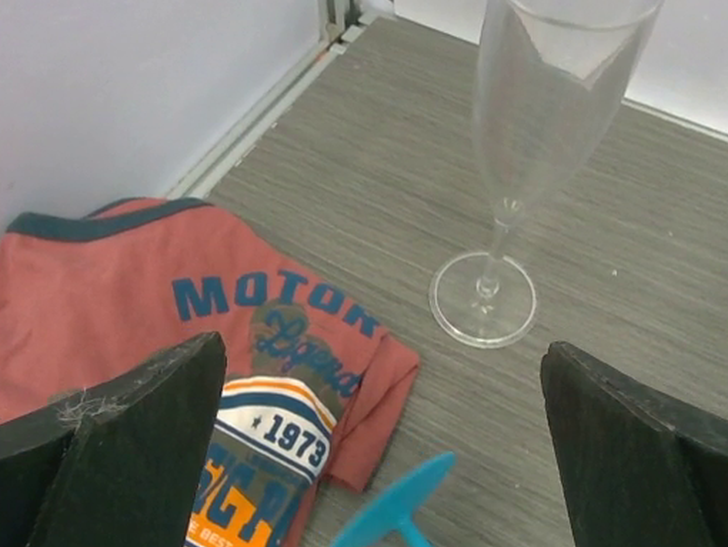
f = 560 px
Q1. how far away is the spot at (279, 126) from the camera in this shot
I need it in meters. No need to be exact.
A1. 0.43 m

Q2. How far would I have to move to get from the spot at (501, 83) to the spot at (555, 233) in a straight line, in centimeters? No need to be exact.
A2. 20 cm

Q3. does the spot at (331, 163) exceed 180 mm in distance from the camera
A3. yes

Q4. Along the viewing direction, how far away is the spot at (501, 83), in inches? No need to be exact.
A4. 7 in

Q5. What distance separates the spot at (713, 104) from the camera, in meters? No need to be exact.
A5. 0.42 m

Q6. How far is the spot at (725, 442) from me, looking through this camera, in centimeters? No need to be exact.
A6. 8 cm

